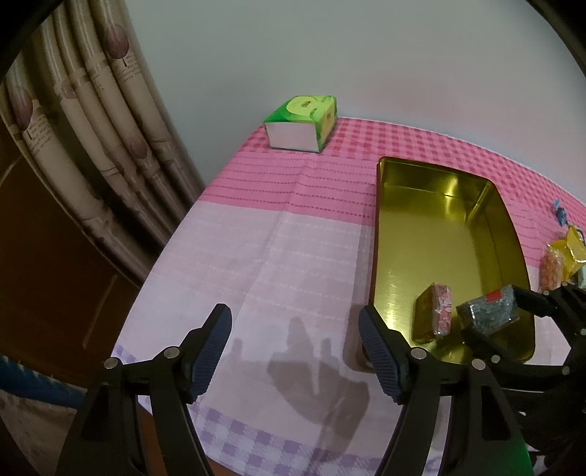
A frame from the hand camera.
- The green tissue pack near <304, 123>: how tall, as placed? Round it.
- around 6cm
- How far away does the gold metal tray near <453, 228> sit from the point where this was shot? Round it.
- around 23cm
